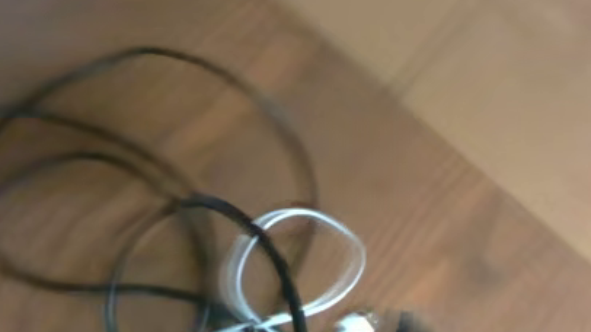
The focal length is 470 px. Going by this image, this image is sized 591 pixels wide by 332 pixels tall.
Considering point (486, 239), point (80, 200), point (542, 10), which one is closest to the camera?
point (542, 10)

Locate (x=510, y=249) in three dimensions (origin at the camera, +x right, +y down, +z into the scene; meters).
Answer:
(0.182, 0.071, 0.388)

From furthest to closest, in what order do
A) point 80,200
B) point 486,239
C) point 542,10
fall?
point 486,239, point 80,200, point 542,10

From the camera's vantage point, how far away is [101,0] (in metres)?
0.387

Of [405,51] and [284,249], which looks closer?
[284,249]

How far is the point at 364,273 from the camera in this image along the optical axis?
346 mm

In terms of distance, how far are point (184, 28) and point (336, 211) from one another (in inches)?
7.66

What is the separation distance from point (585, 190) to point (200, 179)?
0.301 meters

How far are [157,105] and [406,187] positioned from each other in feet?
0.677

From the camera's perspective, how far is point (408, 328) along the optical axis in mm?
337

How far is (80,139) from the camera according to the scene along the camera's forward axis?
1.103 ft

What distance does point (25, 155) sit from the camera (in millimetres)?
322

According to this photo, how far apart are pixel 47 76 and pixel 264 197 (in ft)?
0.583

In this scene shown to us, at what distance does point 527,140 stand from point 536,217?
83 millimetres

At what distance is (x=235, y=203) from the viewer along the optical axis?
344 millimetres

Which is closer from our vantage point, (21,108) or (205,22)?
(21,108)

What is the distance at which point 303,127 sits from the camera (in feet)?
1.263

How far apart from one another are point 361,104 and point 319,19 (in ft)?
0.281

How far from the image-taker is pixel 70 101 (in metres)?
0.346

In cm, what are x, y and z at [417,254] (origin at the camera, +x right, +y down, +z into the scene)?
(9.6, 6.9, 36.4)

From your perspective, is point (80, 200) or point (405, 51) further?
point (405, 51)

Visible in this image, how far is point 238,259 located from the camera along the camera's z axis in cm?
32.7

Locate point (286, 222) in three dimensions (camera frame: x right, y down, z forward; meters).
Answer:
(-0.007, 0.042, 0.348)
